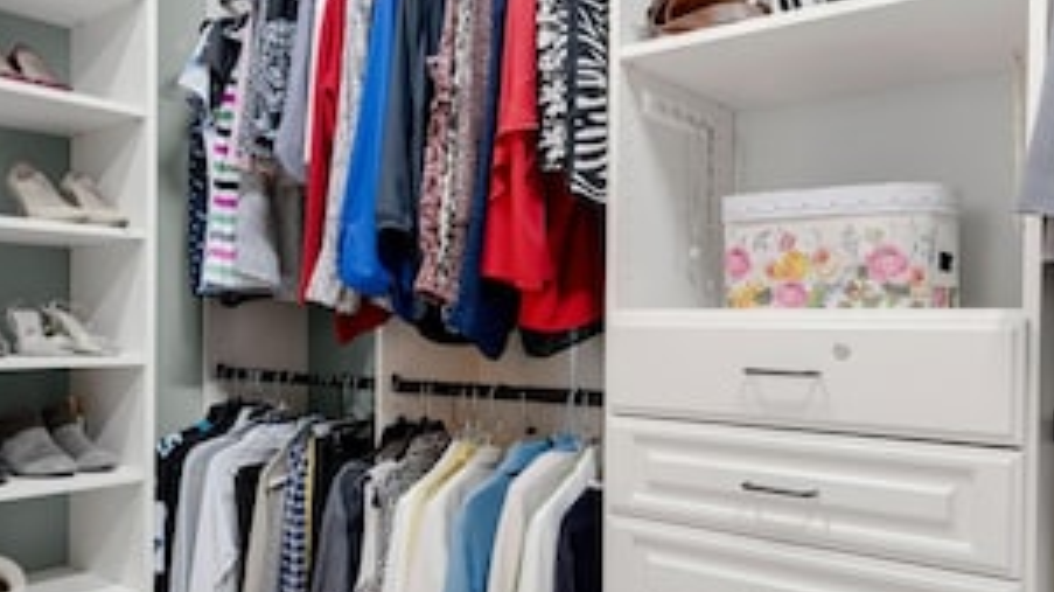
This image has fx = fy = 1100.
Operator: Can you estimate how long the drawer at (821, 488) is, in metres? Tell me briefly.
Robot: Along its longest axis, the drawer at (821, 488) measures 0.55 m.
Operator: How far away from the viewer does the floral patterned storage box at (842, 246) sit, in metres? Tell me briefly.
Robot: In camera coordinates, the floral patterned storage box at (842, 246) has a depth of 1.57 m.
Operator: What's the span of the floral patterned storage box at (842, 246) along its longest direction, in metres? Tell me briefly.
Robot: The physical length of the floral patterned storage box at (842, 246) comes to roughly 0.33 m.
